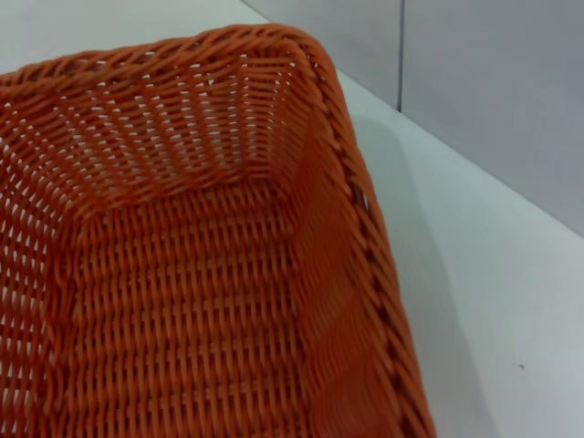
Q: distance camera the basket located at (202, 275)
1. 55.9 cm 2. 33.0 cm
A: 2.
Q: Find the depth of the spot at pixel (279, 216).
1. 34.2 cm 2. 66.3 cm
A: 1.
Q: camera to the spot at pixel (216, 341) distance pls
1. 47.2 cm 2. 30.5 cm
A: 2.
